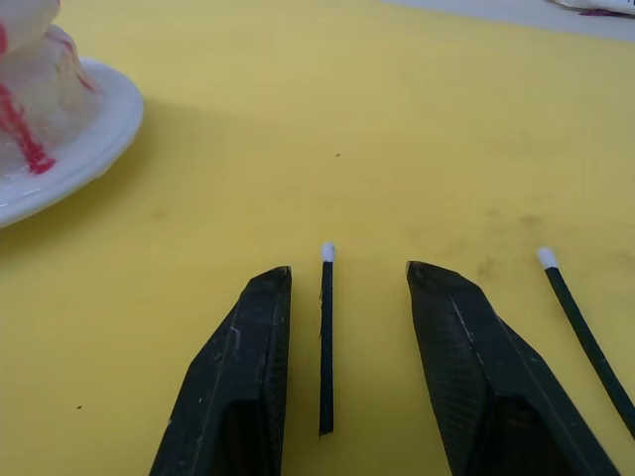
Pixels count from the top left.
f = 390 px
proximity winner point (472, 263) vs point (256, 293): Point (256, 293)
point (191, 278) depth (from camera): 10 cm
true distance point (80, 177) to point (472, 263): 12 cm
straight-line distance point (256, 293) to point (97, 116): 9 cm
